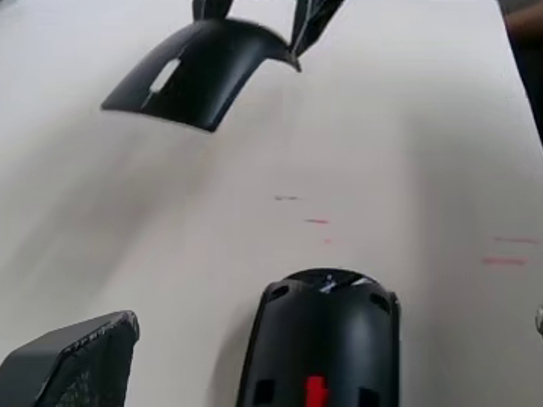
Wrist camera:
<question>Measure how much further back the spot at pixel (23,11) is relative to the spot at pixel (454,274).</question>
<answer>0.454 m</answer>
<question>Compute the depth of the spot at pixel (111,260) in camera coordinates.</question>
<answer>0.308 m</answer>
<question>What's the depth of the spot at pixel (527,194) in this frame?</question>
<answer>0.341 m</answer>
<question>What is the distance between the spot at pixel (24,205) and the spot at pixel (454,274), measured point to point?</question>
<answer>0.248 m</answer>
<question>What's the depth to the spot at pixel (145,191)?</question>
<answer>0.365 m</answer>
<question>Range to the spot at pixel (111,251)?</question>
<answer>0.315 m</answer>
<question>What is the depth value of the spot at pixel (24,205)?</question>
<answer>0.360 m</answer>
